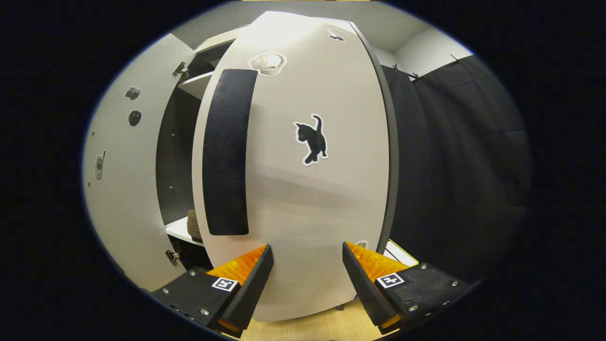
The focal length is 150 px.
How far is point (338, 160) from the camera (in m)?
0.161
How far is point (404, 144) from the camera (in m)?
0.696
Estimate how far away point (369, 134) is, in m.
0.169
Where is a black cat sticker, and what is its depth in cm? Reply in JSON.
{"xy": [310, 135], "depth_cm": 15.3}
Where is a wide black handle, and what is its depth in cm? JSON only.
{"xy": [224, 153], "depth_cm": 12.1}
